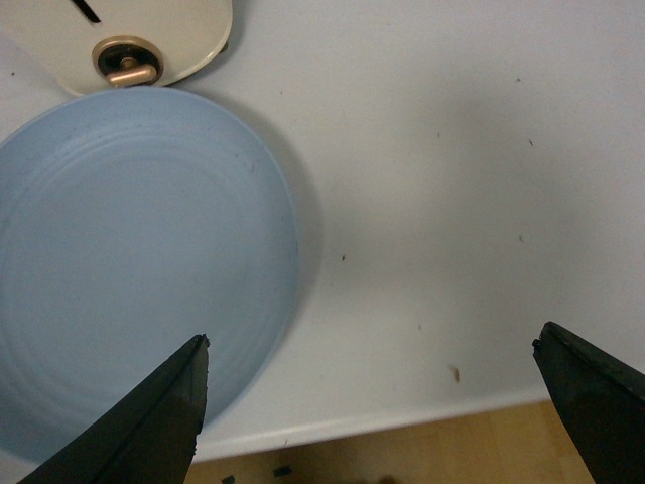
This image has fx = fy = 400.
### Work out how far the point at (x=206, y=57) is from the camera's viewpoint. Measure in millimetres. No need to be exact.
The scene depth at the point at (x=206, y=57) is 266 millimeters.

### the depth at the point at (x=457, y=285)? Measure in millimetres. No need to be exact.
Along the camera's viewing axis, the point at (x=457, y=285) is 239 millimeters out.

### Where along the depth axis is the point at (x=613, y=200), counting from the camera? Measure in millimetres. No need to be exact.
The estimated depth of the point at (x=613, y=200) from the camera is 245 millimeters.

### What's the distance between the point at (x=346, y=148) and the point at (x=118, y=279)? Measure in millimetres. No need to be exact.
distance from the point at (x=346, y=148) to the point at (x=118, y=279) is roughly 168 millimeters

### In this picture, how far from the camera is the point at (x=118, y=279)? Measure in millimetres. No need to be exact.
From the viewpoint of this photo, the point at (x=118, y=279) is 251 millimeters away.

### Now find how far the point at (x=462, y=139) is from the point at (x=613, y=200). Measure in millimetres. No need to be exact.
The Euclidean distance from the point at (x=613, y=200) to the point at (x=462, y=139) measures 98 millimeters.

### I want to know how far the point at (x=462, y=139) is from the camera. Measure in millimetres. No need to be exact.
From where the picture was taken, the point at (x=462, y=139) is about 263 millimeters away.

